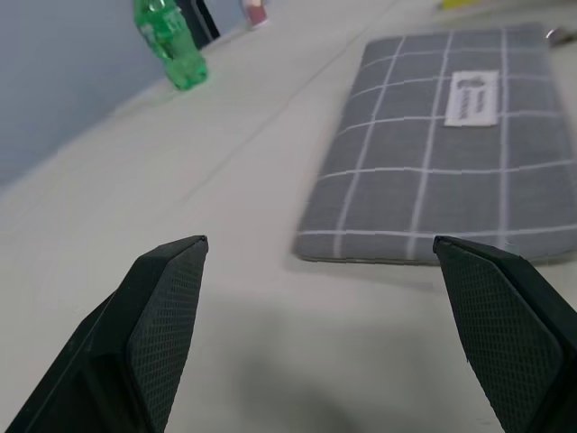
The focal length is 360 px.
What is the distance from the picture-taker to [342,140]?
221 millimetres

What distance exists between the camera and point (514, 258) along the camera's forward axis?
0.075 metres

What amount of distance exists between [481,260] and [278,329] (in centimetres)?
9.9

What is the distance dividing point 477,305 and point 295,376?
0.261ft

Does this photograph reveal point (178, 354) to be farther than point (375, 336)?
No

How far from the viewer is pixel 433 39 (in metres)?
0.263

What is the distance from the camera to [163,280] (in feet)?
0.234

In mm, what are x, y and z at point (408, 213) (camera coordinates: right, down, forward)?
(55, -2, 163)

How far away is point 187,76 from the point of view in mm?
510

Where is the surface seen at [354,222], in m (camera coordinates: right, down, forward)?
(0.032, 0.002, 0.172)

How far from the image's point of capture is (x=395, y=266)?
159mm

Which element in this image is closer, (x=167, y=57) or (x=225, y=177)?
(x=225, y=177)

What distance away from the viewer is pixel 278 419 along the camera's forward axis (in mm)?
126

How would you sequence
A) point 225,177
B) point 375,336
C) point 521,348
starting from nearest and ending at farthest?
point 521,348 < point 375,336 < point 225,177

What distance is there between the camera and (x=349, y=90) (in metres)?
0.314

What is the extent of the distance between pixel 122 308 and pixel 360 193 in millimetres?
140

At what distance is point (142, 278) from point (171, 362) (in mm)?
19

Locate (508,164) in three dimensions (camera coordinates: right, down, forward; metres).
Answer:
(0.102, -0.025, 0.164)

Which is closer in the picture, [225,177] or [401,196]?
[401,196]

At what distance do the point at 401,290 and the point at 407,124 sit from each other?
10.4 centimetres

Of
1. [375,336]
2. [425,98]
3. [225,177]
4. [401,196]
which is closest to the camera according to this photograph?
[375,336]

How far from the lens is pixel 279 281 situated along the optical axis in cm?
17.8

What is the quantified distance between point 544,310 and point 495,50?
23.5cm
